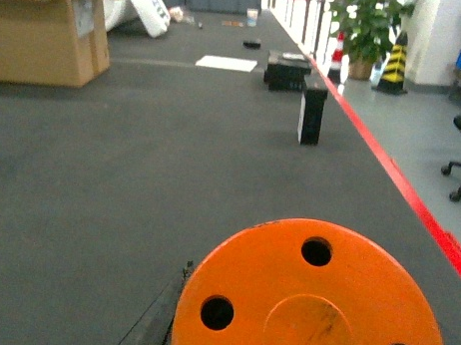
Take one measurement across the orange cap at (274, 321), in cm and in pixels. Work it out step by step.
True size ≈ 4.5 cm
Opposite edges: (173, 321), (436, 321)
Size in pixels = 436 − 173 = 263 px
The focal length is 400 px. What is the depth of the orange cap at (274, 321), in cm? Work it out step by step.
Depth = focal length × true size / size in pixels = 400 × 4.5 / 263 = 6.8 cm
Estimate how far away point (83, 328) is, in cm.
43.3
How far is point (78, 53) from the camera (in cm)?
111.3
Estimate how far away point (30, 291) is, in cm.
47.4
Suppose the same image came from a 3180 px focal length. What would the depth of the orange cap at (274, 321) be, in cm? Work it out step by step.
Depth = focal length × true size / size in pixels = 3180 × 4.5 / 263 = 54.4 cm
